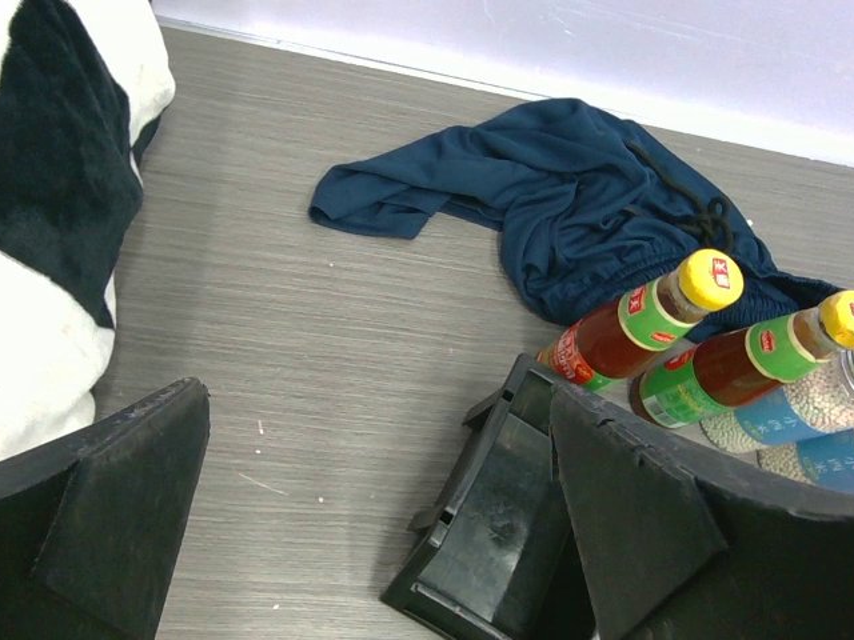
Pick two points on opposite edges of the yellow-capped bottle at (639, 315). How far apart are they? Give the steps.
Real span ≈ 4.1 cm
Opposite edges: (624, 294), (664, 349)
Apparent span = √((664 − 624)² + (349 − 294)²) = 68 px
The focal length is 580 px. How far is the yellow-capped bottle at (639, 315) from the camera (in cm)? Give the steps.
Distance = focal length × real span / apparent span = 580 × 4.1 / 68 = 35.0 cm
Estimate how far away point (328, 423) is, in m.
0.427
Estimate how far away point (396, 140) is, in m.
0.541
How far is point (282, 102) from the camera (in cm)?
53.3
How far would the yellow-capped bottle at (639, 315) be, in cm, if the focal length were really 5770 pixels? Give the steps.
Distance = focal length × real span / apparent span = 5770 × 4.1 / 68 = 347.9 cm
